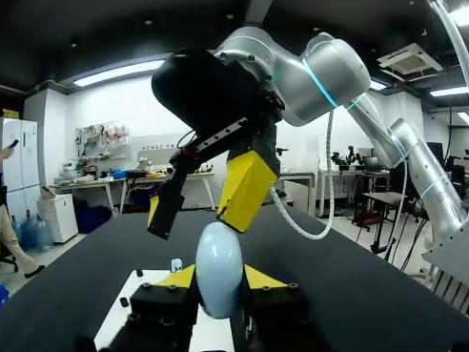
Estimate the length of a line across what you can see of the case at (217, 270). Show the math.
Actual size ≈ 2.3 cm
Endpoints: (195, 270), (242, 270)
Size in pixels = 242 - 195 = 47 px
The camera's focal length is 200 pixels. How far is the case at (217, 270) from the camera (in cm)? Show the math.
Distance = focal length * actual size / size in pixels = 200 * 2.3 / 47 = 9.8 cm
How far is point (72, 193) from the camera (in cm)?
271.0
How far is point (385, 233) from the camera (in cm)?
191.8
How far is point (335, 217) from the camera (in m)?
2.791
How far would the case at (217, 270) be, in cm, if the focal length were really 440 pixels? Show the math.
Distance = focal length * actual size / size in pixels = 440 * 2.3 / 47 = 21.5 cm
